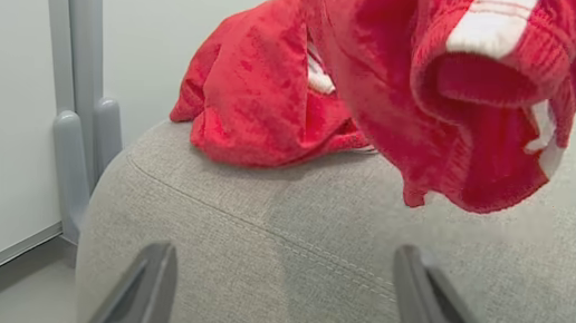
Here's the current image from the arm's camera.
(1) Give the depth of the spot at (2, 41) relative to the camera. (in mm) Roughly is fine.
Solution: Maybe 591 mm.
(2) Let me know how far beyond the spot at (275, 10) the spot at (73, 43) sits along the viewing direction. (in mm) Roughly is fine.
Solution: Around 282 mm, I think.
(3) How far back from the lens is the spot at (109, 236) (mm)? Roughly is fine.
Solution: Maybe 425 mm.
